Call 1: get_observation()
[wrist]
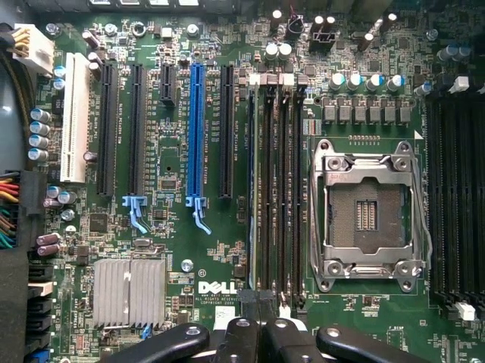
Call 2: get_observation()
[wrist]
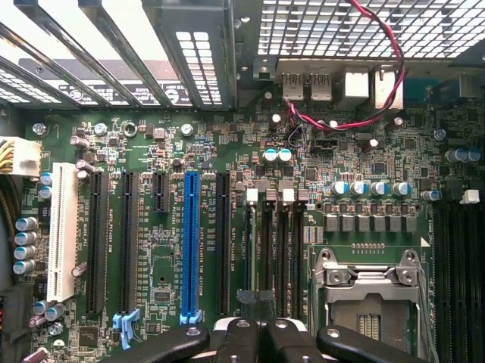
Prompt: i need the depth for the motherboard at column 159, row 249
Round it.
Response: 20cm

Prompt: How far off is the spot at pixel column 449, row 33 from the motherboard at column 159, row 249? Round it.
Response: 20cm

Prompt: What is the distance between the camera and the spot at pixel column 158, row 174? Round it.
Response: 19cm

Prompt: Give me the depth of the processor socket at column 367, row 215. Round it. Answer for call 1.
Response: 20cm

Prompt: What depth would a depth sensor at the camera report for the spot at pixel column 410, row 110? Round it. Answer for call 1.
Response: 21cm

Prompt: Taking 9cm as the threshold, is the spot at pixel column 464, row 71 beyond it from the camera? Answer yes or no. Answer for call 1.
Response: Yes

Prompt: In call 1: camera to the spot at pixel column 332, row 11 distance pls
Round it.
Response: 21cm

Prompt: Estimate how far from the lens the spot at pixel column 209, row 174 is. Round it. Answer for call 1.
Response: 21cm

